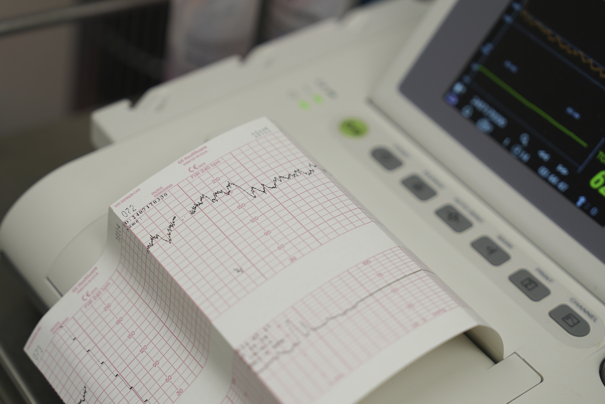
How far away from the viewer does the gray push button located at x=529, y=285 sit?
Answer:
331 mm
